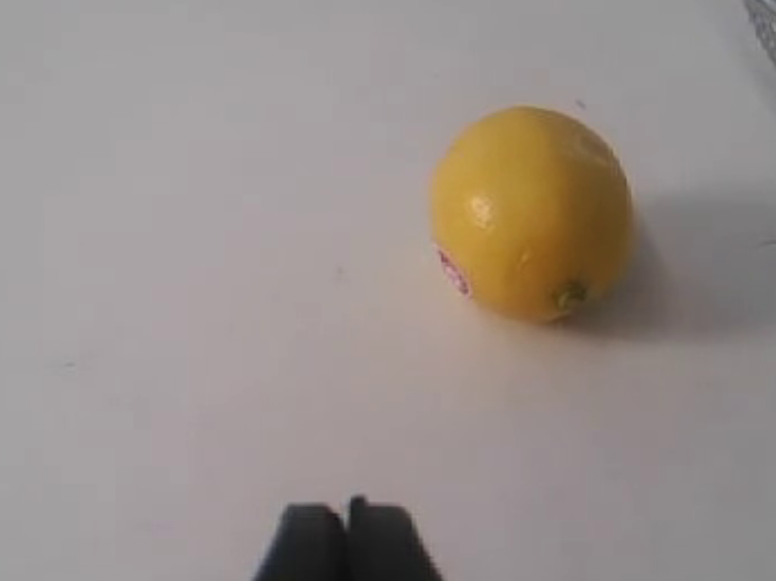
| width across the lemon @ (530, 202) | 5.3 centimeters |
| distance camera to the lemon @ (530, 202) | 28.8 centimeters |
